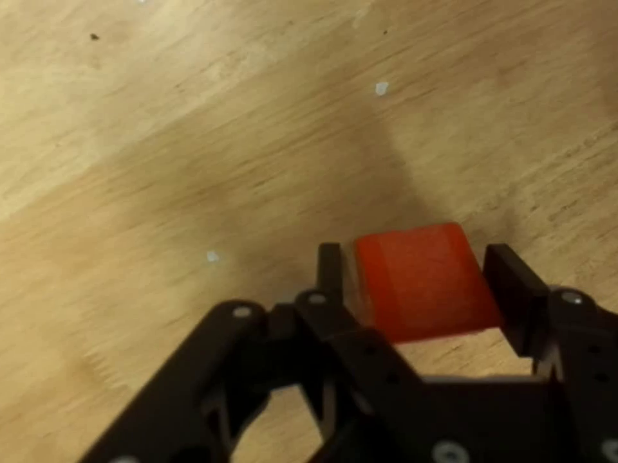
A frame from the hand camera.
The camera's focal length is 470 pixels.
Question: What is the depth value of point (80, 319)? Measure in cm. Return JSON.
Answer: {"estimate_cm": 17.7}

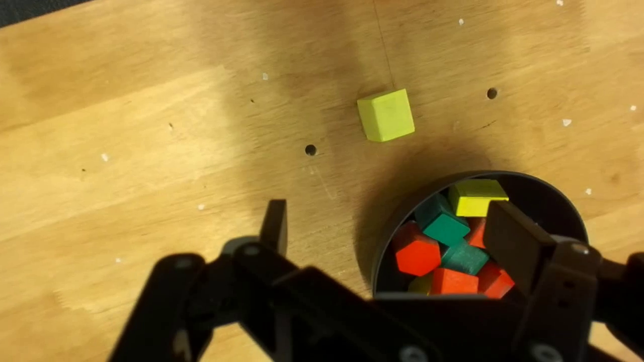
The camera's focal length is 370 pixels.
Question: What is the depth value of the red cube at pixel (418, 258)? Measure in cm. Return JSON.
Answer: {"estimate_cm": 29.5}

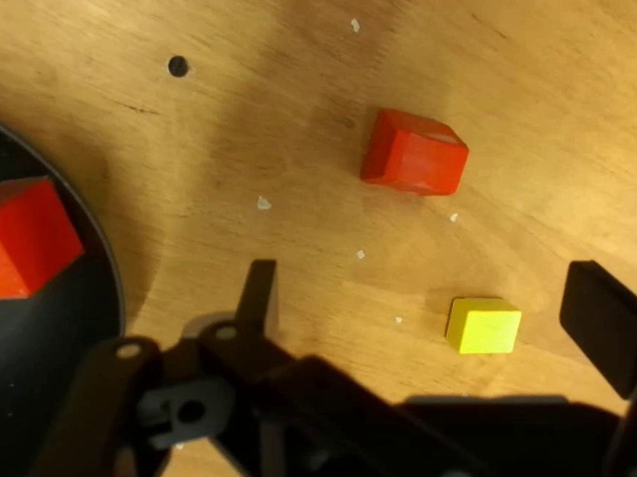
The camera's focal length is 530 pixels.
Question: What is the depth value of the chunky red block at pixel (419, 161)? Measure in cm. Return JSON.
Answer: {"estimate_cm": 25.2}

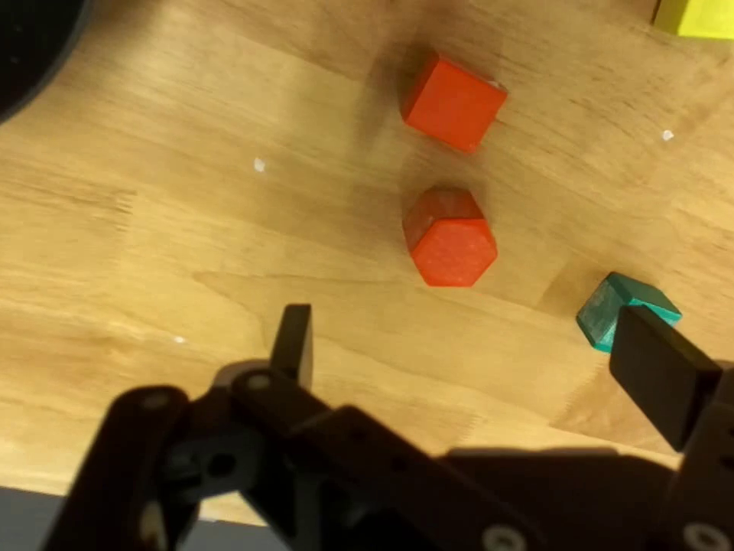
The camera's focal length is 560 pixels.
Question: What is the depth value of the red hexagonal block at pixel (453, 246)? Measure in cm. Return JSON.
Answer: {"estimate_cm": 23.7}

